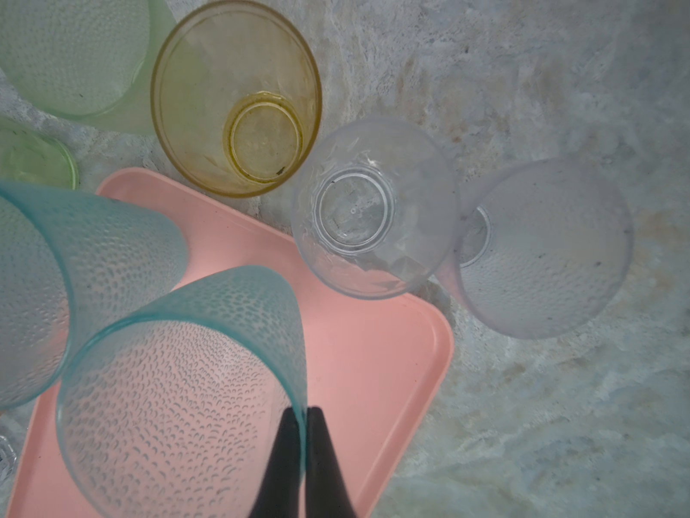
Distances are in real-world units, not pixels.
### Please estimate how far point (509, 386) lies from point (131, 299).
26.0 cm

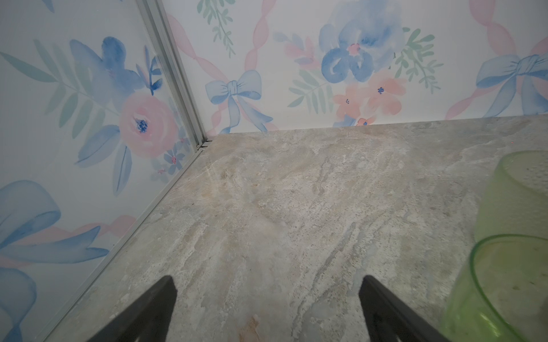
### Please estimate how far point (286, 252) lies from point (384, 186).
16.9 cm

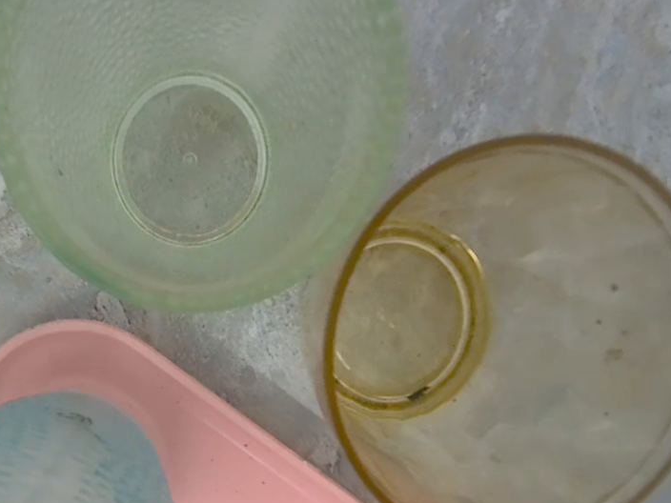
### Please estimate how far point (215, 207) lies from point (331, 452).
8.0 cm

